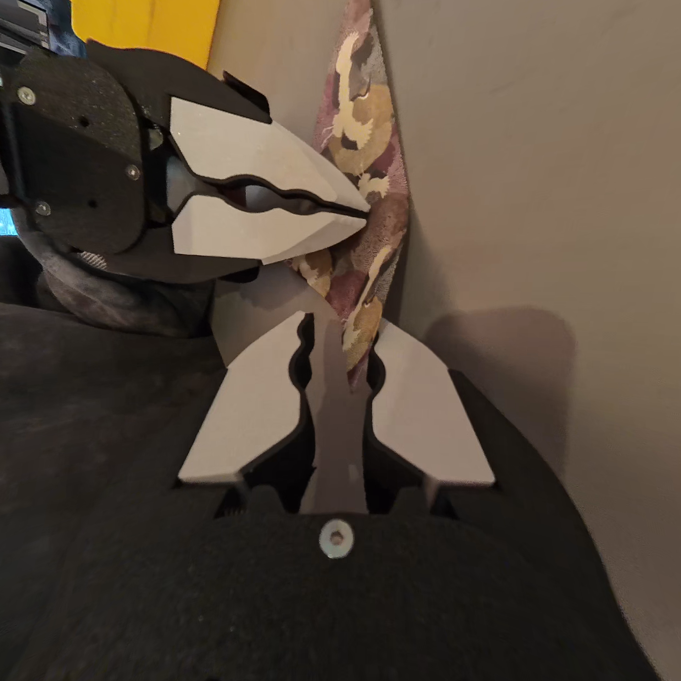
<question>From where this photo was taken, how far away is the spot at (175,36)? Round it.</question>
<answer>26 centimeters</answer>
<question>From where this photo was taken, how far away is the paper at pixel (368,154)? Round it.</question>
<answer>15 centimeters</answer>
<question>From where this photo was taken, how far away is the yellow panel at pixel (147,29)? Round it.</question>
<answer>25 centimeters</answer>
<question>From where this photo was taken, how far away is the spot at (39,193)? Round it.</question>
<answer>12 centimeters</answer>
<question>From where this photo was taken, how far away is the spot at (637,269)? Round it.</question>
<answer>8 centimeters</answer>
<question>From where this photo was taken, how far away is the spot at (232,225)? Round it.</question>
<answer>13 centimeters</answer>
